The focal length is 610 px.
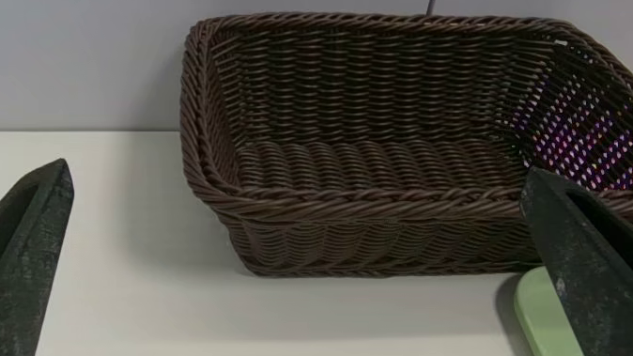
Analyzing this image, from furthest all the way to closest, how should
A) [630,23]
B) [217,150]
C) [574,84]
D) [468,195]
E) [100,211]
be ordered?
[630,23], [574,84], [100,211], [217,150], [468,195]

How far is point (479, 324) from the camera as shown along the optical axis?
0.387 m

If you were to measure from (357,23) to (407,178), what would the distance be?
12.1cm

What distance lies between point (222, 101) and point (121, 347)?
19.2 centimetres

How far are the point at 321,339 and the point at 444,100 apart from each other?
8.99 inches

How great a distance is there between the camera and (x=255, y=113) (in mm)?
476

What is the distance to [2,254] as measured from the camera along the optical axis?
8.5cm

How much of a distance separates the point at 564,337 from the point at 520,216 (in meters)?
0.104

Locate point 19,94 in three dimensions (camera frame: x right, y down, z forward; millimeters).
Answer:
(-239, -67, 464)

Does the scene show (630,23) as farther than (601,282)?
Yes

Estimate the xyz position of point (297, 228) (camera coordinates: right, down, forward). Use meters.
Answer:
(-0.012, 0.028, 0.334)

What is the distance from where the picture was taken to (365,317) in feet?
1.248

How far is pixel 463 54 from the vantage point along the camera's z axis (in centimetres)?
47.7

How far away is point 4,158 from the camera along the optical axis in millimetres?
460

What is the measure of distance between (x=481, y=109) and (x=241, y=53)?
0.200m

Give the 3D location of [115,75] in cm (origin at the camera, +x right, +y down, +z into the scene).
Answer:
(-15.9, -8.1, 46.6)

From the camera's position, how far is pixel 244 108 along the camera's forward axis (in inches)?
18.55

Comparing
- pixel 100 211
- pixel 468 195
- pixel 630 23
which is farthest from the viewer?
pixel 630 23

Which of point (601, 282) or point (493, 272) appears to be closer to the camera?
point (601, 282)

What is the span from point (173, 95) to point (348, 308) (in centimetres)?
22.6

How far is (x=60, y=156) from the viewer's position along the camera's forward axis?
18.47 inches

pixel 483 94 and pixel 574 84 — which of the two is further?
pixel 483 94

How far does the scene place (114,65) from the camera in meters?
0.459
